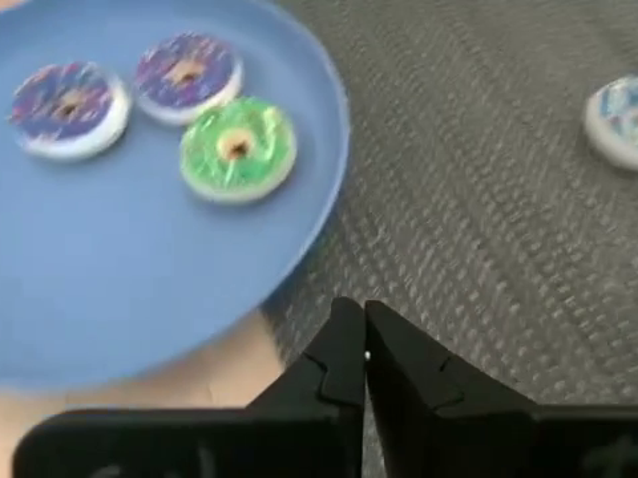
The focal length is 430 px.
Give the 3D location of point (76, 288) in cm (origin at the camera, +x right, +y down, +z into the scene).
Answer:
(-9.3, 1.9, 16.5)

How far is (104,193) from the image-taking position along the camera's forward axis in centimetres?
18.7

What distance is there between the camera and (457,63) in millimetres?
231

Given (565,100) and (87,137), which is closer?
(87,137)

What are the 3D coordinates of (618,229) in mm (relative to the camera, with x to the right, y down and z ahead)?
(128, -4, 184)

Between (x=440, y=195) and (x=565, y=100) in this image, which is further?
(x=565, y=100)

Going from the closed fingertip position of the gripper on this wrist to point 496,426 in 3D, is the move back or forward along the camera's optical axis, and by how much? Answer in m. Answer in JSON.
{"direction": "back", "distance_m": 0.066}

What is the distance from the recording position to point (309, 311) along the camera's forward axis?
0.166 meters

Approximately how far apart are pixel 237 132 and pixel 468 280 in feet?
0.370

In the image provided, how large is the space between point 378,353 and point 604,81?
0.224 m

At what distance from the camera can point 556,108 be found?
0.216 meters

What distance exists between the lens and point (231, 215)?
0.180m

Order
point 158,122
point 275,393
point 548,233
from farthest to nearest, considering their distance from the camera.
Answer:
point 158,122 > point 548,233 > point 275,393

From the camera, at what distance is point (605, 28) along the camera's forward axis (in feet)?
0.803

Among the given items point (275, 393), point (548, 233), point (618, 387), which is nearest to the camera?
point (275, 393)

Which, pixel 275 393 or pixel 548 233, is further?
pixel 548 233

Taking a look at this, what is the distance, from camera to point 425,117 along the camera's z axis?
213 mm

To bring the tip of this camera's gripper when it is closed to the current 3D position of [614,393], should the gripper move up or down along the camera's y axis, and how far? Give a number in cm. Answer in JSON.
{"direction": "down", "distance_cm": 3.6}

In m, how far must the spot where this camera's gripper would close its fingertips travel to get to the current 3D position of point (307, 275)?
0.066

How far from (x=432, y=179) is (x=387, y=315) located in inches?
4.56

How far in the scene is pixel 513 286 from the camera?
0.561 feet

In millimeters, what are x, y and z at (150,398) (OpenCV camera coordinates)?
(-59, 56, 152)

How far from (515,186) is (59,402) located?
0.663 ft

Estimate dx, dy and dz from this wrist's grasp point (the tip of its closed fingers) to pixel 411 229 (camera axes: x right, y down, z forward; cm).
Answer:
(2.8, -2.4, 7.4)

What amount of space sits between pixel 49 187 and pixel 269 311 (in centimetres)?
11.2

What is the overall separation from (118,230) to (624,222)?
0.214 meters

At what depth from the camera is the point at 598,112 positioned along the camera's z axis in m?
0.197
